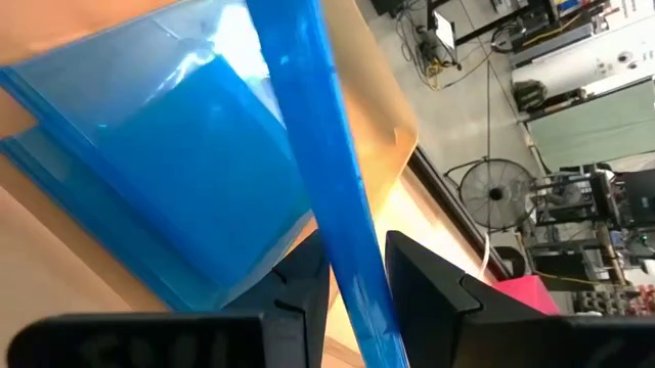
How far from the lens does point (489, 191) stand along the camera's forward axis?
7.906ft

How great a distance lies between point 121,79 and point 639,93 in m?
5.495

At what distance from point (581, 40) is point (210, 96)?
5571mm

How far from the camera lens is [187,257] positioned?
0.515 ft

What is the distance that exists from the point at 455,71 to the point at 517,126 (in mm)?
2064

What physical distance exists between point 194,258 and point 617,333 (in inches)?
6.17

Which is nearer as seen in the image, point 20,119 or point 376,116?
point 20,119

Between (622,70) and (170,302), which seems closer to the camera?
(170,302)

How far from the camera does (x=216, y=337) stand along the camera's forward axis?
1.37 inches

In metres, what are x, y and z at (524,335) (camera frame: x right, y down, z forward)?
(0.025, 0.020, 0.043)

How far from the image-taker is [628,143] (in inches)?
160.02

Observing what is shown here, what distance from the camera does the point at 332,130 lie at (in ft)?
0.235

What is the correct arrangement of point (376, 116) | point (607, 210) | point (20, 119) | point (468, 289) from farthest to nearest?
point (607, 210), point (376, 116), point (20, 119), point (468, 289)

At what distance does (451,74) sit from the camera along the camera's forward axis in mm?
3212

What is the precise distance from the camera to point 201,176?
0.554ft

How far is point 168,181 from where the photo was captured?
0.156 m

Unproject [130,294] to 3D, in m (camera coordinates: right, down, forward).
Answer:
(-0.092, 0.050, 0.152)
